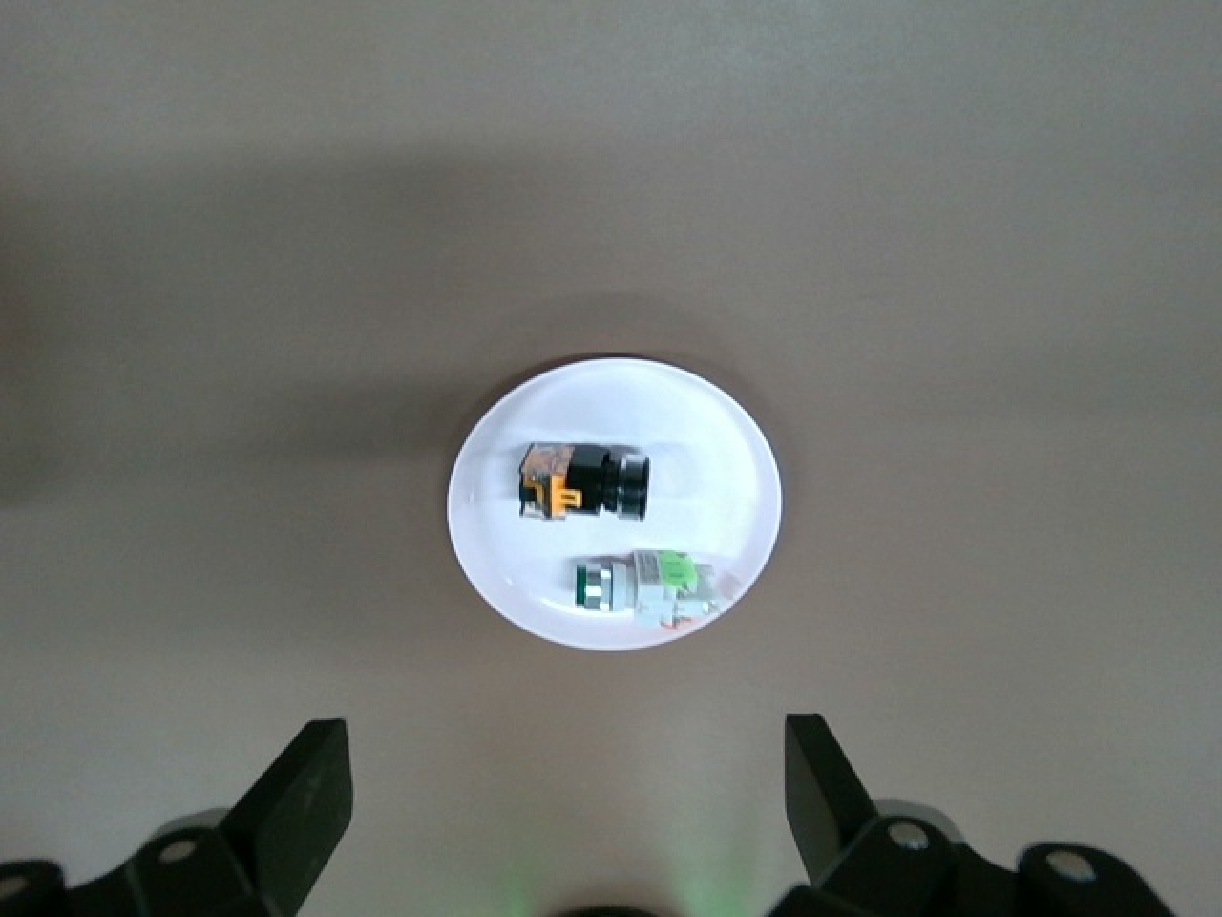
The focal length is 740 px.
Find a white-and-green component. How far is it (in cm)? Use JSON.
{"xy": [663, 587], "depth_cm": 41.2}
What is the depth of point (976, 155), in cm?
35.0
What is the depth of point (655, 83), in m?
0.331
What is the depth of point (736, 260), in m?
0.369
